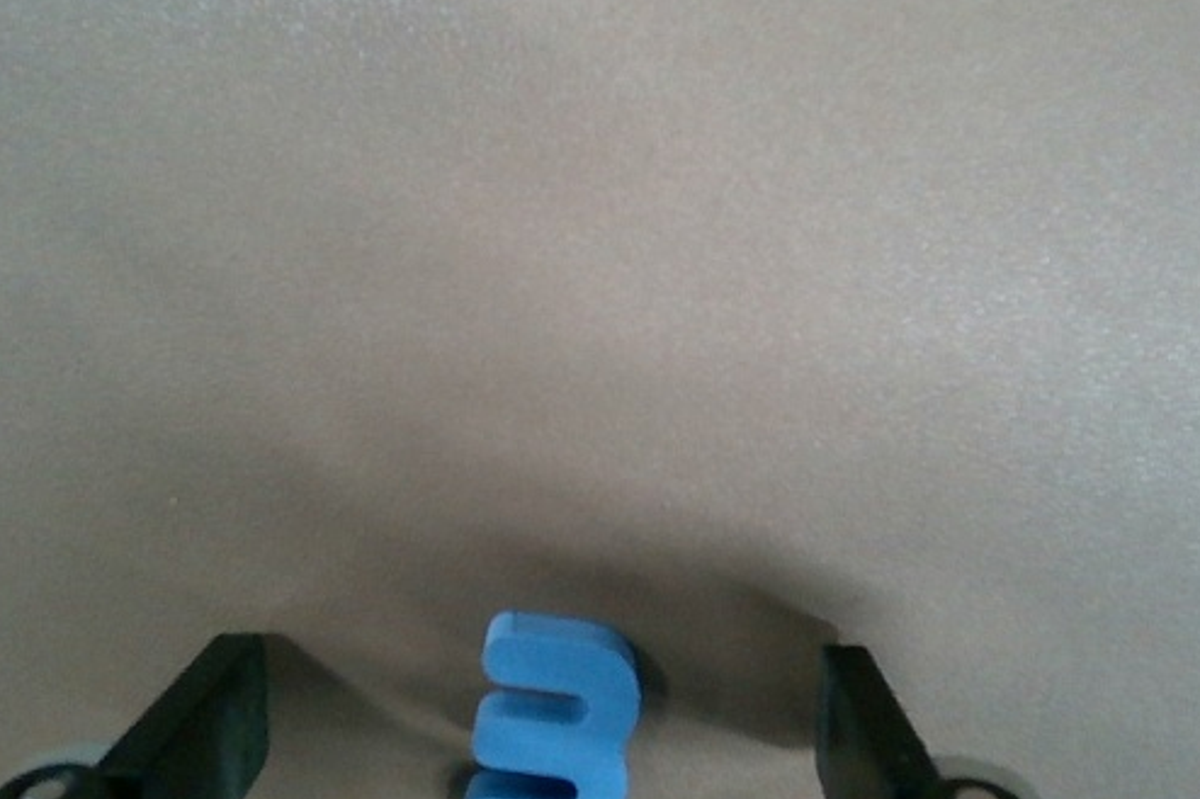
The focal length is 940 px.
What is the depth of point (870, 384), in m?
0.138
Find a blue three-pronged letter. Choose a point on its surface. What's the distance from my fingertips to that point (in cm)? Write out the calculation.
Where the fingertips would meet: at (543, 689), depth ≈ 16.4 cm
Blue three-pronged letter: at (550, 744), depth ≈ 14.0 cm
Forward = object depth - fingertip depth = 14.0 - 16.4 = -2.4 cm
Right of the fingertips ≈ 0.2 cm
Down from the fingertips ≈ -0.1 cm
Distance = √(forward² + right² + down²) = √((-2.4)² + 0.2² + (-0.1)²) = 2.4 cm
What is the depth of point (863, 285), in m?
0.136
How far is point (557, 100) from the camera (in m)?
0.132
